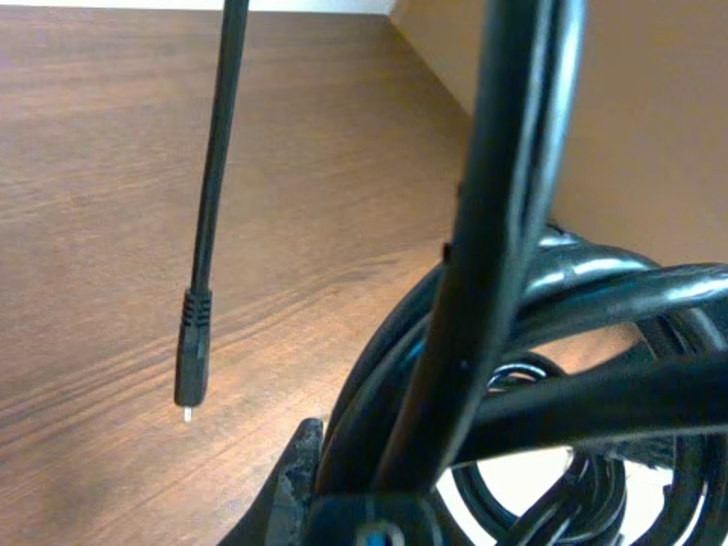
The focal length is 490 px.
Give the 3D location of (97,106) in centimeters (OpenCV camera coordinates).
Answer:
(-26.5, -16.5, 48.6)

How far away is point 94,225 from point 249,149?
19.8cm

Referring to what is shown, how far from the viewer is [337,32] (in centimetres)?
79.1

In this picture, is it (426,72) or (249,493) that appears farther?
(426,72)

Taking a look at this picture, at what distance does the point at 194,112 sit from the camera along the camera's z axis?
1.793ft

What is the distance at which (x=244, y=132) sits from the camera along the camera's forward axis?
1.873 feet

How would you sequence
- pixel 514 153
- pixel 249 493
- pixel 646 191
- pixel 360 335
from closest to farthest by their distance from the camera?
pixel 514 153
pixel 249 493
pixel 360 335
pixel 646 191

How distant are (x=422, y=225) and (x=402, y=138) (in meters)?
0.159

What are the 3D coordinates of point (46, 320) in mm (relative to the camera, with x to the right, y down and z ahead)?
(-237, 36, 365)

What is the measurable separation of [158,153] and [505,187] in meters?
0.504

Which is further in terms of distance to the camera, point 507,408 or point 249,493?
point 249,493

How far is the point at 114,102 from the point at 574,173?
655 millimetres

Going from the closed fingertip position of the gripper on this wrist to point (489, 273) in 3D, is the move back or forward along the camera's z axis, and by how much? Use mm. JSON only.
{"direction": "back", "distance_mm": 36}

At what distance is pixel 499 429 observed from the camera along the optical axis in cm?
7.3

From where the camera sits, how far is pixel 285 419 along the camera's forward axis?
0.419 meters

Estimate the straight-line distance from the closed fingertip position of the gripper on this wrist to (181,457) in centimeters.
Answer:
31.7

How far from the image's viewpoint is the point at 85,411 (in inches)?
13.67

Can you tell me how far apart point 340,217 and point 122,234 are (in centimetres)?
23.8

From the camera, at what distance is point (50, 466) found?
32.1cm

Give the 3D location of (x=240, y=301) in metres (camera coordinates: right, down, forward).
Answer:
(-0.114, 0.026, 0.455)

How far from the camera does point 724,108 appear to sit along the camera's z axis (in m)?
0.632

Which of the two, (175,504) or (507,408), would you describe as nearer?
(507,408)

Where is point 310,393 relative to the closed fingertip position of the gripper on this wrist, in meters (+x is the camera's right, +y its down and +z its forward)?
(-0.047, 0.074, 0.347)

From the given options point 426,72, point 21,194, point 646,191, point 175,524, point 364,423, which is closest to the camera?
point 364,423

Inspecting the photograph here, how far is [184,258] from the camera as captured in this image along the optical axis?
17.63 inches

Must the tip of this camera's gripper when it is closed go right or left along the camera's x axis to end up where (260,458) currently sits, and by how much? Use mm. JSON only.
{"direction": "left", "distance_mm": 81}

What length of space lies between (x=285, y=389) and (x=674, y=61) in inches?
25.81
